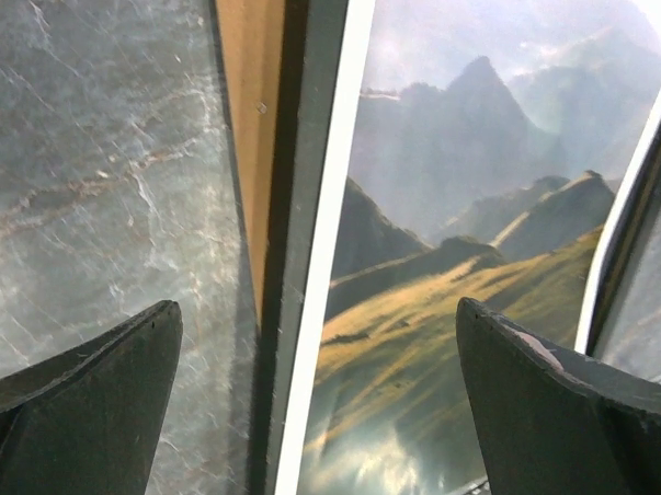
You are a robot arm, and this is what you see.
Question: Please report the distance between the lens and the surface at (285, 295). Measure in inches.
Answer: ~9.1in

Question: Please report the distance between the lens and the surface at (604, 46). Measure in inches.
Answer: ~11.5in

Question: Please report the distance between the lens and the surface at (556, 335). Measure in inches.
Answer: ~15.9in

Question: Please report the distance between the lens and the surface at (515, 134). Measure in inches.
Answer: ~11.0in

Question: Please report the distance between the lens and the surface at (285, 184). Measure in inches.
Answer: ~8.6in

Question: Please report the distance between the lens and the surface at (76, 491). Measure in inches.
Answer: ~3.3in

